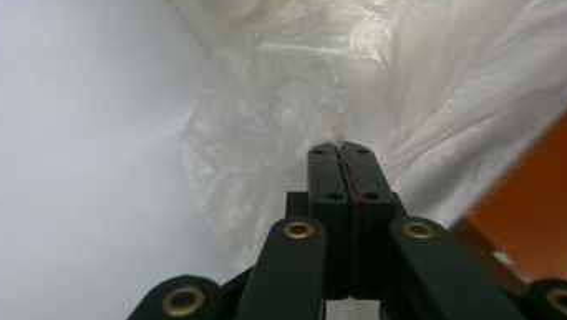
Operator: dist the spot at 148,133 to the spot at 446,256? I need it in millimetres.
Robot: Around 132 millimetres.
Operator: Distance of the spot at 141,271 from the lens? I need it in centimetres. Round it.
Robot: Maybe 13 centimetres.
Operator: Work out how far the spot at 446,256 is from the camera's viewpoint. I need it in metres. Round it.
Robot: About 0.06 metres.
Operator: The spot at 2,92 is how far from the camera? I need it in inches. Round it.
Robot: Looks like 7 inches.
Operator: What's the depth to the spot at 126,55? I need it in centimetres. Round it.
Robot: Roughly 18 centimetres from the viewpoint.
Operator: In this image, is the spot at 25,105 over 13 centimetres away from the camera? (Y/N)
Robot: Y
